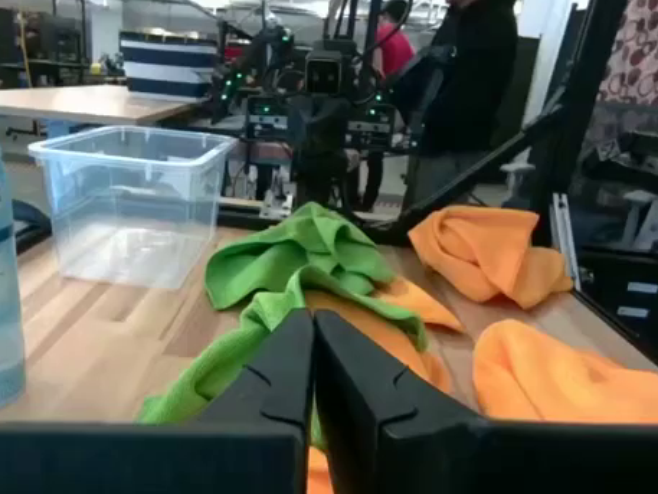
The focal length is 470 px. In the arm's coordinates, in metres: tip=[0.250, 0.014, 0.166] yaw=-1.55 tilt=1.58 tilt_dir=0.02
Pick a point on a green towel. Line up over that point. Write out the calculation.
Green towel: pixel (317, 241)
Spot straight below the gripper: below the image
Offset right in the image ≈ 0.040 m
Offset up in the image ≈ 0.345 m
Image right, in the arm's axes = (cos(yaw), sin(yaw)) = (cos(-1.55), sin(-1.55)) = (0.021, -1.000)
Image up, in the arm's axes = (-sin(yaw), cos(yaw)) = (1.000, 0.021)
Move = offset right · image right + offset up · image up = 0.040 · (0.021, -1.000) + 0.345 · (1.000, 0.021) = (0.346, -0.033) m
Target = tip + move = (0.250, 0.014) + (0.346, -0.033) = (0.596, -0.019) m
Distance to move = √(0.346² + (-0.033)²) = 0.348 m
Already lined up (within 0.02 m)? 0.348 ≥ 0.02, so no
